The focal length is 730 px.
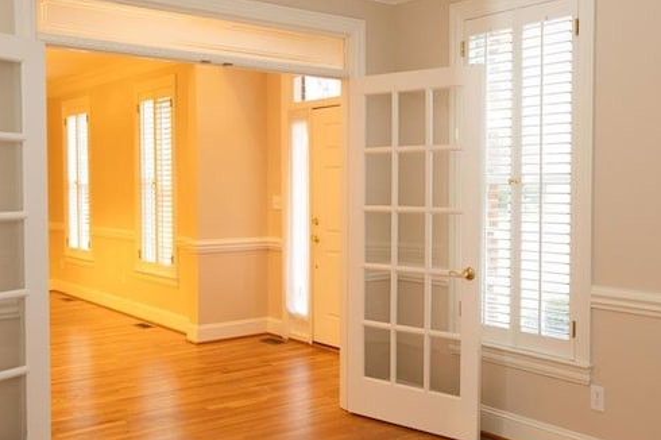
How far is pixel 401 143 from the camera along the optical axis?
4396 mm

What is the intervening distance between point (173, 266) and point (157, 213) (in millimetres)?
663

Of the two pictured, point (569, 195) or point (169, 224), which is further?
point (169, 224)

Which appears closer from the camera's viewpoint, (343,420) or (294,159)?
(343,420)

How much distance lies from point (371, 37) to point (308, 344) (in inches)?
118

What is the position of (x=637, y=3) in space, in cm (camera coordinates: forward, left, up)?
(346, -149, 105)

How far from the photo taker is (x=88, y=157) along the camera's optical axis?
9.12 meters

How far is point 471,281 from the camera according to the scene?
405cm

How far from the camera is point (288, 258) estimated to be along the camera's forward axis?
6861 millimetres

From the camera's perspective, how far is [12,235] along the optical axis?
133 inches

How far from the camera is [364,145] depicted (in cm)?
452

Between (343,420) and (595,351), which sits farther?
(343,420)

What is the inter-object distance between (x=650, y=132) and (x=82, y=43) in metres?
2.79

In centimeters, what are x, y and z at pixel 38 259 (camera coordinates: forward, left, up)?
(340, 134, -18)

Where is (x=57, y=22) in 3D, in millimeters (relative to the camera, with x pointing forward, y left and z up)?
(3602, 1323, 959)

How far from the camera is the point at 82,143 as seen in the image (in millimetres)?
9329

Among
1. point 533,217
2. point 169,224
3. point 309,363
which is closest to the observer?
point 533,217

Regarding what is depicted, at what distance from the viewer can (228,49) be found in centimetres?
417

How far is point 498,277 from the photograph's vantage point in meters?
4.16

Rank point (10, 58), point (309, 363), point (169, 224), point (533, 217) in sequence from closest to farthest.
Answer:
point (10, 58)
point (533, 217)
point (309, 363)
point (169, 224)

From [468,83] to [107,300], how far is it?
5929mm

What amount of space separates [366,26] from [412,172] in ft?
3.40

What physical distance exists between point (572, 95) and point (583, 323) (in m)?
1.19
